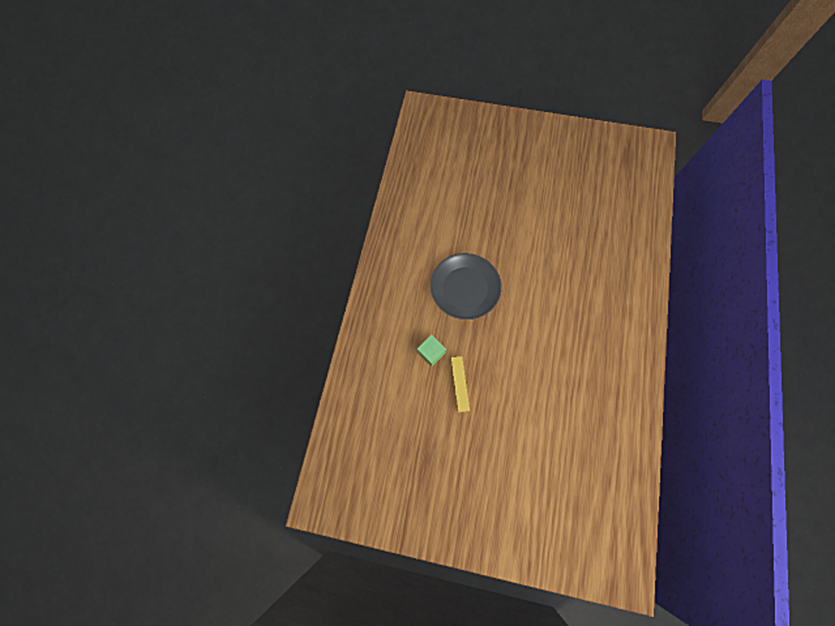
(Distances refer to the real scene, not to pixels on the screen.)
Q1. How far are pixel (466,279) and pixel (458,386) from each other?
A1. about 248 millimeters

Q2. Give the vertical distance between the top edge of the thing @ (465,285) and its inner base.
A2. about 14 millimeters

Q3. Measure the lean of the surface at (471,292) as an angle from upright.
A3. about 90°

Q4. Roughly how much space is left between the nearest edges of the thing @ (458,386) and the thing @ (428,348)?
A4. about 18 millimeters

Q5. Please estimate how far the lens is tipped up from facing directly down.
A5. about 18°

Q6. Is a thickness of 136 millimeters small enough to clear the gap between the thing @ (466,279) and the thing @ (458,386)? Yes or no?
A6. no

